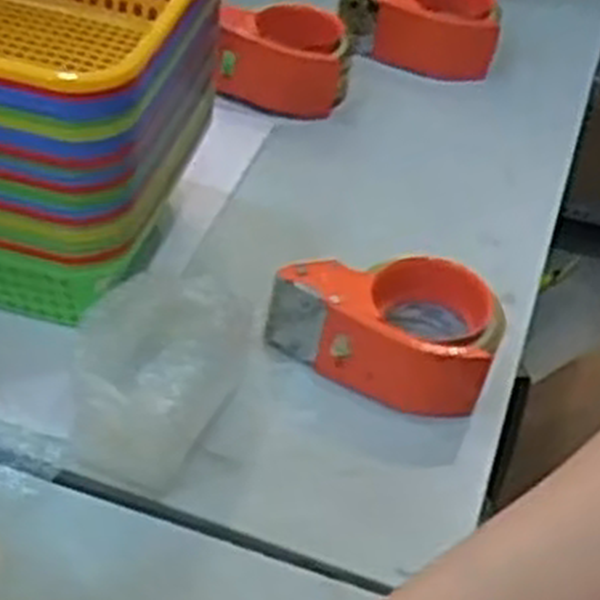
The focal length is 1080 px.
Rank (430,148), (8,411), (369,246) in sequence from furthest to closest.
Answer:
1. (430,148)
2. (369,246)
3. (8,411)

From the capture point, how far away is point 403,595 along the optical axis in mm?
398

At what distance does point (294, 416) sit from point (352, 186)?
0.27 meters

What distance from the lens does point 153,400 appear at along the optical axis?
606 millimetres

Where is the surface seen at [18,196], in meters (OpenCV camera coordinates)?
(-0.162, -0.059, 0.610)

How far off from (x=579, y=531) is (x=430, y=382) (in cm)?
30.3

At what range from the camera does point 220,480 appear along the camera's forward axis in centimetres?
64.5

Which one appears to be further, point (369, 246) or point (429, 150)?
point (429, 150)

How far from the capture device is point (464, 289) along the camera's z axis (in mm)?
731

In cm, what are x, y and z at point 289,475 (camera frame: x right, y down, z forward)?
(-0.7, 10.8, 66.0)

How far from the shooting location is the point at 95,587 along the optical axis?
0.58m

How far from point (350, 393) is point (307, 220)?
0.632 ft

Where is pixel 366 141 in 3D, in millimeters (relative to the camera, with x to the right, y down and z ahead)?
(58, -139, 953)

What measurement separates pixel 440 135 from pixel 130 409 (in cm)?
47.3

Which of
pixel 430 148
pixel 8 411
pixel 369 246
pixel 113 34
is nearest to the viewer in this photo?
pixel 8 411

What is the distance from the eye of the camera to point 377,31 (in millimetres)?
1029

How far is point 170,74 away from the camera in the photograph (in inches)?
24.72

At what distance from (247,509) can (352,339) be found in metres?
0.13

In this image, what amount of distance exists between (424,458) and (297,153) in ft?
1.10

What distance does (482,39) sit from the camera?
1.01 m

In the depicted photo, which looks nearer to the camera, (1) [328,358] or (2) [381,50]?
(1) [328,358]

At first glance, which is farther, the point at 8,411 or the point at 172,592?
the point at 8,411

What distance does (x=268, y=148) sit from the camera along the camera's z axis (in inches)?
36.06
